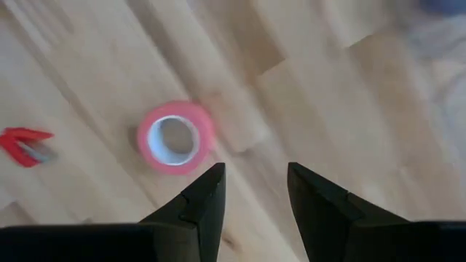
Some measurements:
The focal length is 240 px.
The Euclidean distance from the gripper fingertips to the pink tape roll seen at (173, 163) is 4.5 inches.
